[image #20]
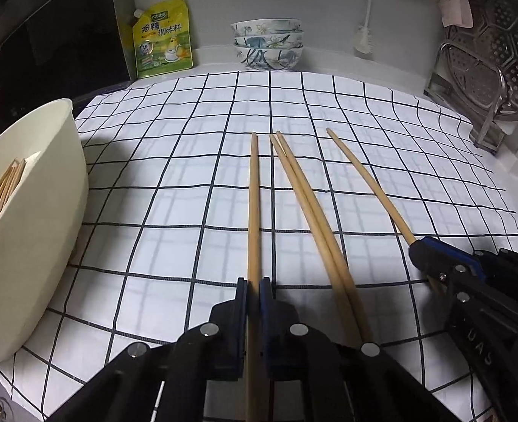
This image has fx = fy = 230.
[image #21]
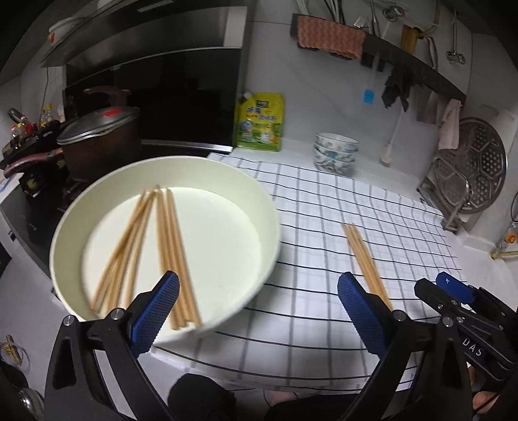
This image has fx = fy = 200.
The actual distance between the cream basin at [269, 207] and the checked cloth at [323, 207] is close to 18.3 centimetres.
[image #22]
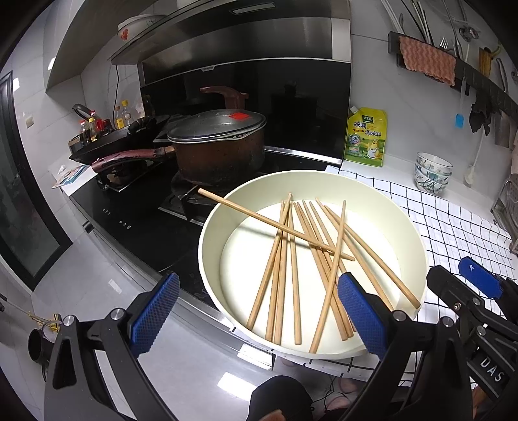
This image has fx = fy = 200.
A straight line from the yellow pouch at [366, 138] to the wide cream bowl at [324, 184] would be 31.5 centimetres long.
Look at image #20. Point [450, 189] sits 18.9 centimetres from the camera.
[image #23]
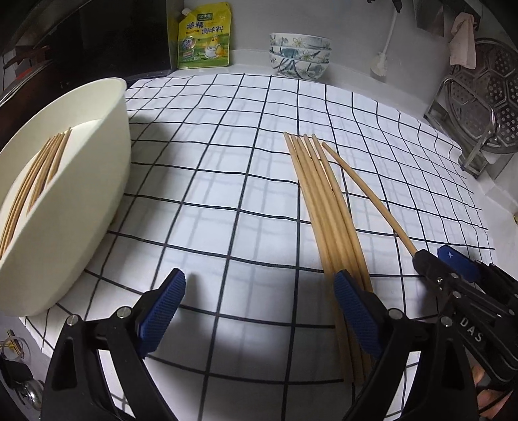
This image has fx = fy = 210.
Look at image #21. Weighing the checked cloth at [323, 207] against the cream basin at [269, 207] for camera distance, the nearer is the cream basin.
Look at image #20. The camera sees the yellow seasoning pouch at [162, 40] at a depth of 35.1 centimetres.
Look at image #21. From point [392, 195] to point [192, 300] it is 49.9 centimetres.
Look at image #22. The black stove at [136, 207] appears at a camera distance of 42.5 centimetres.
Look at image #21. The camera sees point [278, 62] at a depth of 42.9 centimetres.
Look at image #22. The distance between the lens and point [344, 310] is 19.4 centimetres.
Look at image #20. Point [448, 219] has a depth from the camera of 16.3 centimetres.
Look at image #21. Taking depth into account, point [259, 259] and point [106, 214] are 25.9 centimetres apart.
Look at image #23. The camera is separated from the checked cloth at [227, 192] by 16.6 centimetres.
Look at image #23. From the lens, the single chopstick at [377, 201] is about 17.6 centimetres away.
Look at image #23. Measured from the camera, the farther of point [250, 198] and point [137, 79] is point [137, 79].
